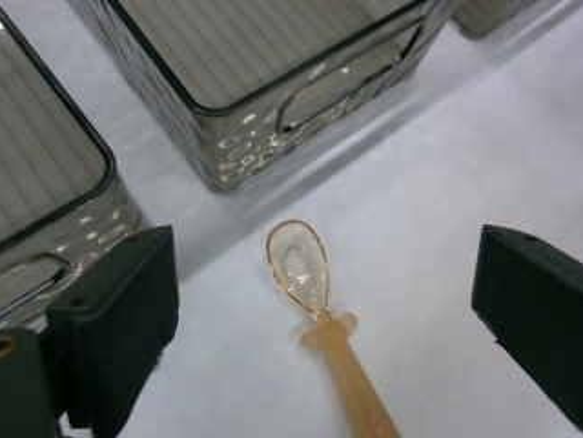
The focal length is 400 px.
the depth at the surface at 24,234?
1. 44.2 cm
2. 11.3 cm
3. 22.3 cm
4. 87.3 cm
2

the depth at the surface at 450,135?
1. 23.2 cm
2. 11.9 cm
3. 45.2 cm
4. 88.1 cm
1

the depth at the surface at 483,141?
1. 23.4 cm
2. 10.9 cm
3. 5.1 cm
1

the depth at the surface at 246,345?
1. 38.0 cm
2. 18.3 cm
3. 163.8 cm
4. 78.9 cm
2

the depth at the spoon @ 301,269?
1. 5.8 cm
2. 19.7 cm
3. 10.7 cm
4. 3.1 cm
2

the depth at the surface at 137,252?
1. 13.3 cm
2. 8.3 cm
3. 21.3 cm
2

